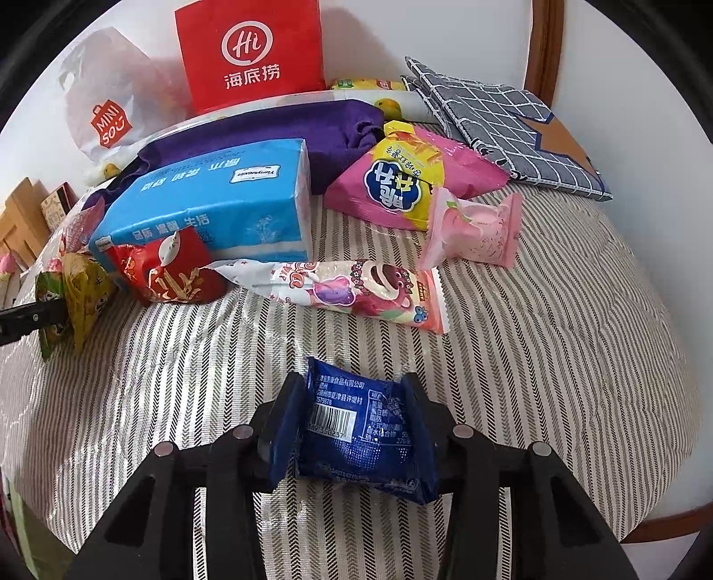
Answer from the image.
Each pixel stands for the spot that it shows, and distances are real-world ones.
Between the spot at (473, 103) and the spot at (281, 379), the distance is 449 millimetres.
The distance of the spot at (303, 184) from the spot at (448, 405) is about 140 millimetres.
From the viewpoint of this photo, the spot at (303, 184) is 146 millimetres away.
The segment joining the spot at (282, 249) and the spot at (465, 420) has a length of 131 millimetres.
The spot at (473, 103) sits 301 millimetres from the camera.
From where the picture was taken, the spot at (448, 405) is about 117 millimetres away.
